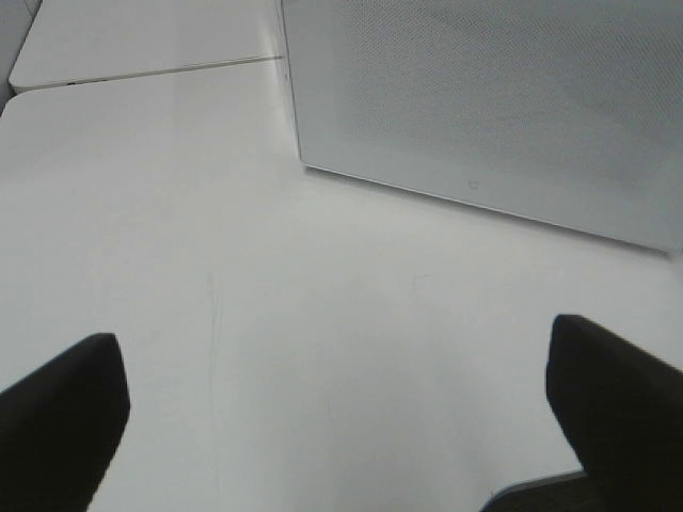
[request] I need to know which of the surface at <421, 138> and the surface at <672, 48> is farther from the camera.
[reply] The surface at <421, 138>
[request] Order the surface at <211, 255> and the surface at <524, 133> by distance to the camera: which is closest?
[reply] The surface at <524, 133>
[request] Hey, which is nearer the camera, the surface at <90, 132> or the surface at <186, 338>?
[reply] The surface at <186, 338>
